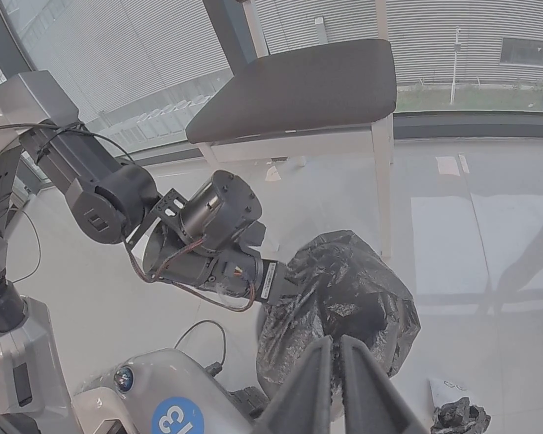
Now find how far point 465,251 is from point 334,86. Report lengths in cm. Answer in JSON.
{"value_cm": 52.8}

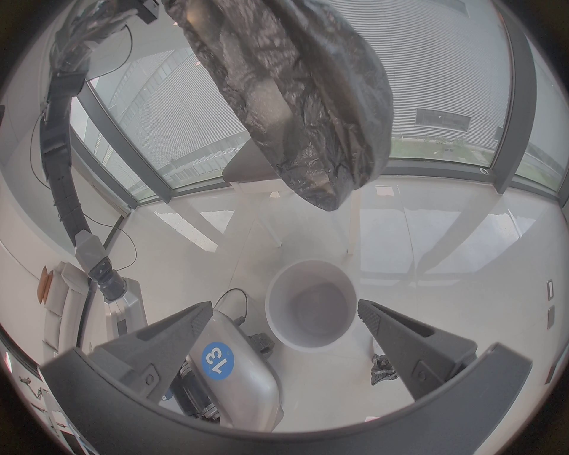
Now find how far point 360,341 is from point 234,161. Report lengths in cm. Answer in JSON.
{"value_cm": 71.4}

